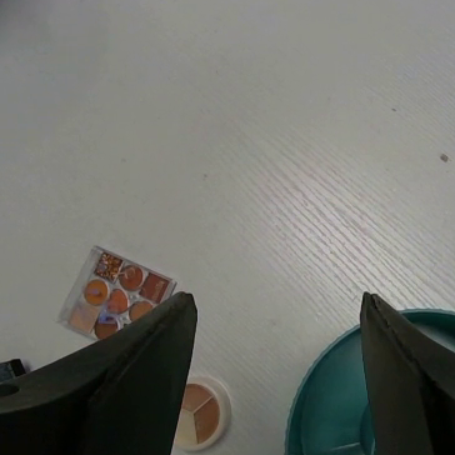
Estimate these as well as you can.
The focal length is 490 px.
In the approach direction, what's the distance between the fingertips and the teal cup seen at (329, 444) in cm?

About 2.5 cm.

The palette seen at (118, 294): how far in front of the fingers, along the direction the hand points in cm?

About 12.8 cm.

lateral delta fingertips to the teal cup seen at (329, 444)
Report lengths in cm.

Right by 2.7 cm.

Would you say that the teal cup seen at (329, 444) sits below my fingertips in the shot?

Yes.

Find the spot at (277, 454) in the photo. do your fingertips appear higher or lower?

Higher.

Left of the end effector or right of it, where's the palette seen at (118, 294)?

Left.

